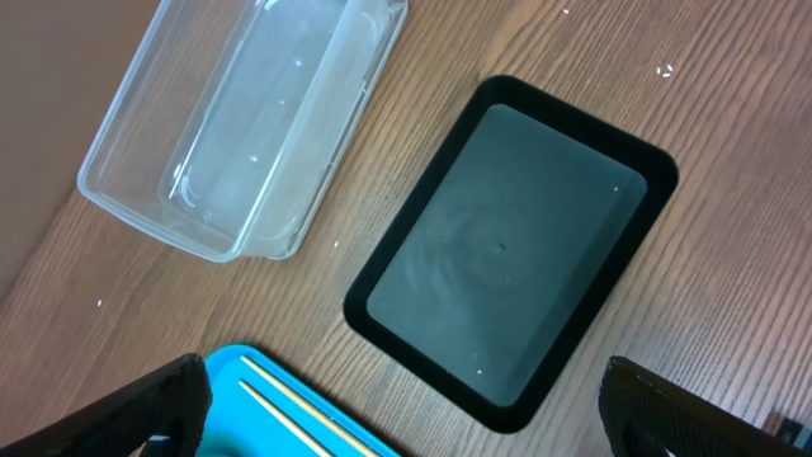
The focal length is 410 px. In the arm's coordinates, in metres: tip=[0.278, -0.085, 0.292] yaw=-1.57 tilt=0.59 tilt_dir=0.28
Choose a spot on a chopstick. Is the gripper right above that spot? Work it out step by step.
Chopstick: at (258, 368)
Going straight down, the gripper lands at: (461, 307)
Offset right in the image ≈ -0.204 m
Offset up in the image ≈ -0.065 m
Image right, in the arm's axes = (cos(yaw), sin(yaw)) = (cos(-1.57), sin(-1.57)) = (0.001, -1.000)
Image up, in the arm's axes = (-sin(yaw), cos(yaw)) = (1.000, 0.001)
Move = offset right × image right + offset up × image up = -0.204 × (0.001, -1.000) + (-0.065) × (1.000, 0.001) = (-0.065, 0.204) m
Goal = tip + move = (0.278, -0.085) + (-0.065, 0.204) = (0.213, 0.119) m
Length of the move = √((-0.065)² + 0.204²) = 0.214 m
Lined up (within 0.02 m)? 0.214 ≥ 0.02, so no
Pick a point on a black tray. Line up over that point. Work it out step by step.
Black tray: at (551, 196)
Going straight down, the gripper lands at: (461, 307)
Offset right in the image ≈ 0.085 m
Offset up in the image ≈ 0.103 m
Image right, in the arm's axes = (cos(yaw), sin(yaw)) = (cos(-1.57), sin(-1.57)) = (0.001, -1.000)
Image up, in the arm's axes = (-sin(yaw), cos(yaw)) = (1.000, 0.001)
Move = offset right × image right + offset up × image up = 0.085 × (0.001, -1.000) + 0.103 × (1.000, 0.001) = (0.103, -0.085) m
Goal = tip + move = (0.278, -0.085) + (0.103, -0.085) = (0.381, -0.170) m
Length of the move = √(0.103² + (-0.085)²) = 0.134 m
Lined up already (within 0.02 m)? 0.134 ≥ 0.02, so no
